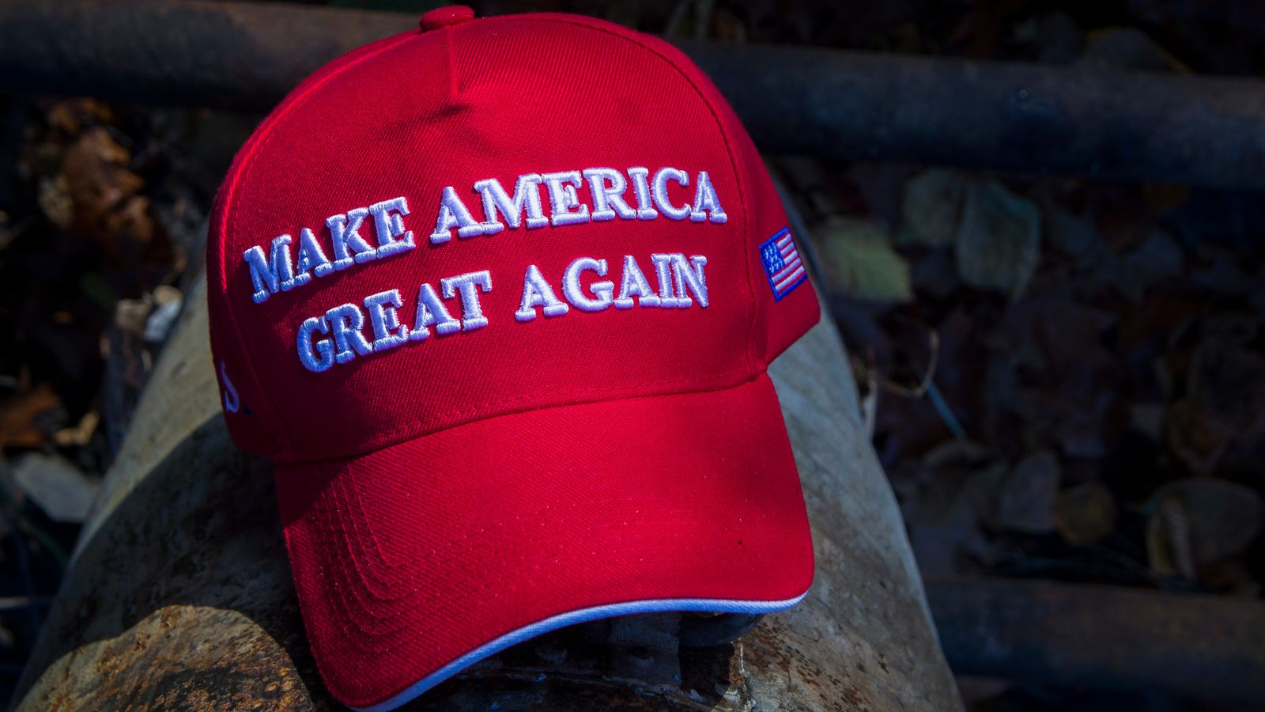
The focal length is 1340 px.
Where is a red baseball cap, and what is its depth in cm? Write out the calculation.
Position in the image: (511, 342)
Edge pixels: (471, 13), (537, 631)
Size in the image = √((537 − 471)² + (631 − 13)²) = 622 px
True size ≈ 20.3 cm
Depth = focal length × true size / size in the image = 1340 × 20.3 / 622 = 43.7 cm
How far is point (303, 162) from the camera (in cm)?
45.1
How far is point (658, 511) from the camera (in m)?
0.424
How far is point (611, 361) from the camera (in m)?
0.438
